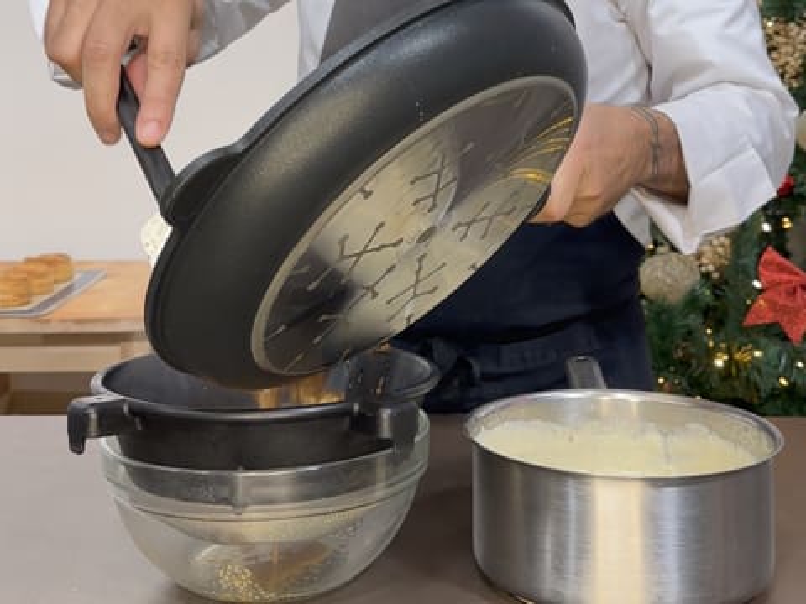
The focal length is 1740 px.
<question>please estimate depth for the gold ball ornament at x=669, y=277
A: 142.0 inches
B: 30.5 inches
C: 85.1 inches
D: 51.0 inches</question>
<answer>C</answer>
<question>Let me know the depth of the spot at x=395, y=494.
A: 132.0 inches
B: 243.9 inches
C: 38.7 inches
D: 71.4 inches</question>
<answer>C</answer>
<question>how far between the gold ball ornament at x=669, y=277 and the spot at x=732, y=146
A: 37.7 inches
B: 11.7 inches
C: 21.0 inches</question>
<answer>A</answer>
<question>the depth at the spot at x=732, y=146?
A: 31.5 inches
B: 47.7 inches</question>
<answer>B</answer>
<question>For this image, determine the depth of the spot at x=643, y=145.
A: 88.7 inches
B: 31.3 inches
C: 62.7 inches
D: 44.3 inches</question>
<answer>D</answer>
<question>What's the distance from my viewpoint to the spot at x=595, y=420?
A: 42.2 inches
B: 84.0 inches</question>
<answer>A</answer>
